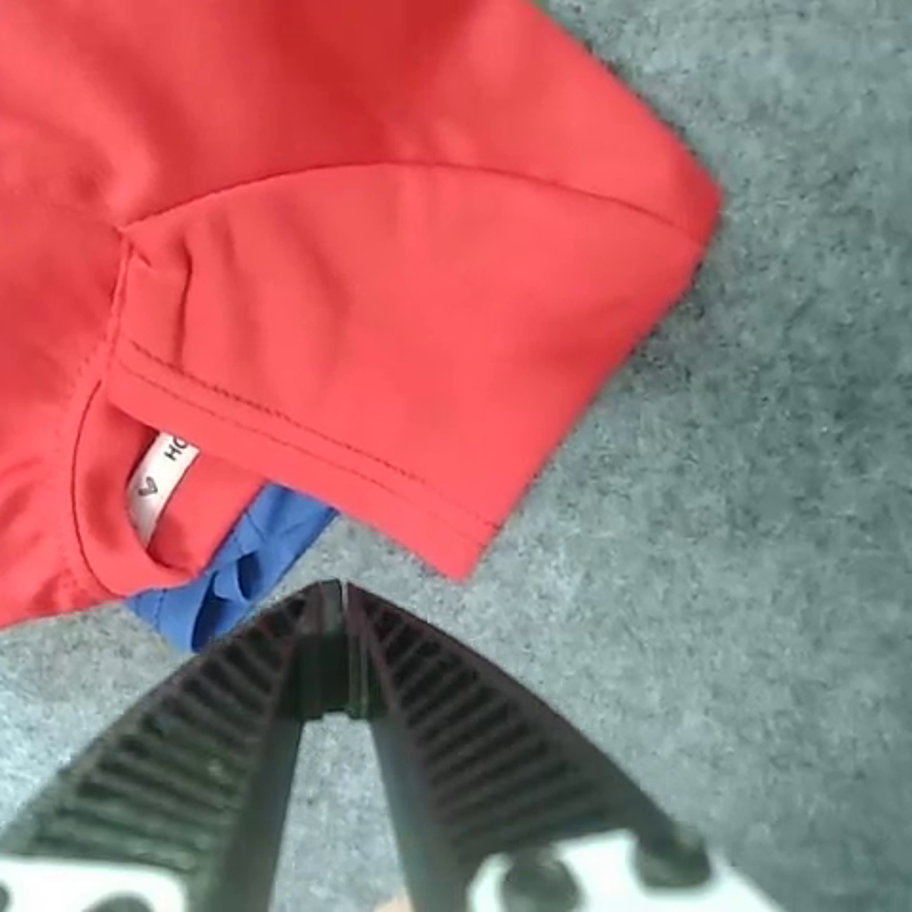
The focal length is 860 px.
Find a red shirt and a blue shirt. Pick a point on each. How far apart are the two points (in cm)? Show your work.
Red shirt: at (266, 285), depth ≈ 18.0 cm
Blue shirt: at (236, 572), depth ≈ 22.1 cm
Difference in the image plane ≈ 6.7 cm
Depth difference = 22.1 − 18.0 = 4.1 cm
Distance = √(difference in the image plane² + depth difference²) = √(6.7² + 4.1²) = 7.9 cm
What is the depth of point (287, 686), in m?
0.109
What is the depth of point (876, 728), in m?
0.217
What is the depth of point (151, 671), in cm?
23.8
